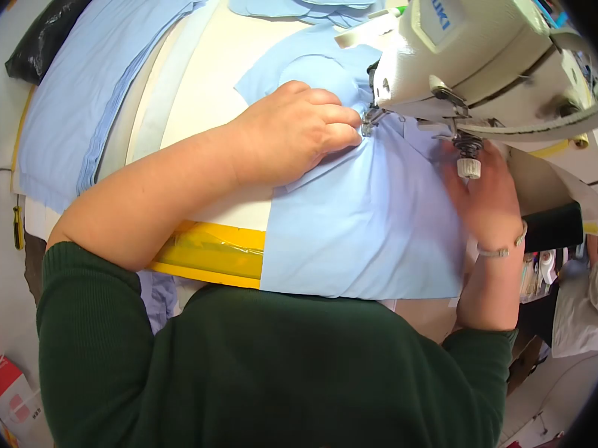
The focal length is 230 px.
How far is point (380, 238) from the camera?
246mm

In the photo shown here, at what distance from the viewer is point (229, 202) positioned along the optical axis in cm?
23.1

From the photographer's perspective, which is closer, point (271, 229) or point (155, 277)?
point (271, 229)

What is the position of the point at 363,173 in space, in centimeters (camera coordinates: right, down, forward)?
(7.1, -5.4, 23.9)

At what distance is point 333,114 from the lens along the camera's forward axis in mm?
187

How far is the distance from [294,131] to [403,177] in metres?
0.146

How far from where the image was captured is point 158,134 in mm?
214

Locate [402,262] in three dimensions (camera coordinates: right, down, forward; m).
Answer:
(0.125, 0.045, 0.252)

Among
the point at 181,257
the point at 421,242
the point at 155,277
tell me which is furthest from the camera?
the point at 155,277

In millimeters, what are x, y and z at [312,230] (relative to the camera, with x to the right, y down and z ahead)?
(14, 7, 240)

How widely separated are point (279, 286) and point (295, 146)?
0.145 m

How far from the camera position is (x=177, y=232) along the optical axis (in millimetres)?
227

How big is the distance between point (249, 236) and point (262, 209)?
0.100 ft

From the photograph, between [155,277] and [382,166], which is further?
[155,277]

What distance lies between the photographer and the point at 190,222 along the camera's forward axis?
0.229 meters

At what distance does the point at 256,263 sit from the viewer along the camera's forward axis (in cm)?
23.3

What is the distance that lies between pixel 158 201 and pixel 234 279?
0.392 ft

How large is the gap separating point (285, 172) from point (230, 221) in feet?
0.282

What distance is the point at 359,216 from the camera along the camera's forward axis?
0.244 metres

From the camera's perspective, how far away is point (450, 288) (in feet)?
0.864

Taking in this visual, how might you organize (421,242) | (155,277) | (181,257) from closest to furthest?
(181,257) → (421,242) → (155,277)

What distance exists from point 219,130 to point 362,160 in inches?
5.92

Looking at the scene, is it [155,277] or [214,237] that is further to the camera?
[155,277]
